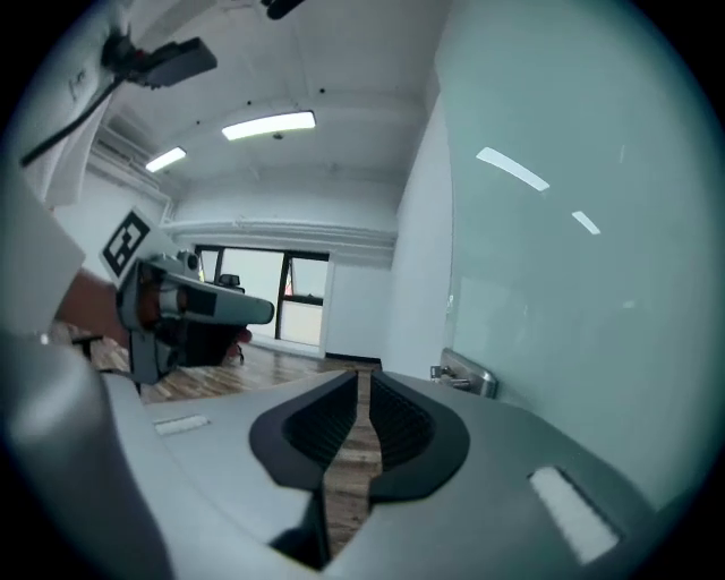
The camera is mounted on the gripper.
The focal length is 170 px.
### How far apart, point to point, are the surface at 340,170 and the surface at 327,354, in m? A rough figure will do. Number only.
3.1

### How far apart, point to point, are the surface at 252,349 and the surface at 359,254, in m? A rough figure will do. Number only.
2.3

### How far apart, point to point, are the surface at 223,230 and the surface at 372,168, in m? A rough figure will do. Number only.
2.8

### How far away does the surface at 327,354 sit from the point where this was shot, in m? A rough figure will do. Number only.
2.5

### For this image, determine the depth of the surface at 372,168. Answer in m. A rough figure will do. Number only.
2.5

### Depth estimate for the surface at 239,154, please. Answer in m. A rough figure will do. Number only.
2.2

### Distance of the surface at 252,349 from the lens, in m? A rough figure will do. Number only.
2.3

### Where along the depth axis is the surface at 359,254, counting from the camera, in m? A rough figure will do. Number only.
2.6

